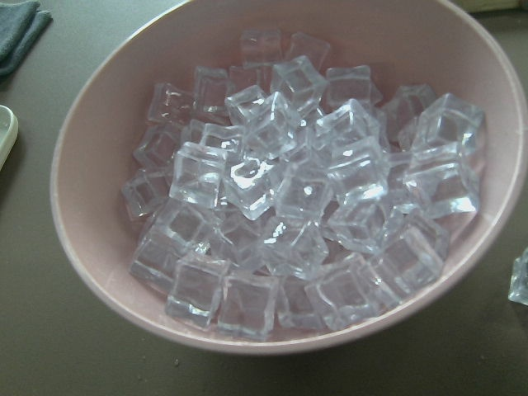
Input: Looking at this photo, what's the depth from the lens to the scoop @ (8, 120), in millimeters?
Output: 335 mm
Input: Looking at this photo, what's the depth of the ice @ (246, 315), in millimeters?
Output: 164 mm
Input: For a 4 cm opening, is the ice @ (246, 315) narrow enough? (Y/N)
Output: Y
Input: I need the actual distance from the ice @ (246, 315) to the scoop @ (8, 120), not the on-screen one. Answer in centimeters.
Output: 30.0 cm
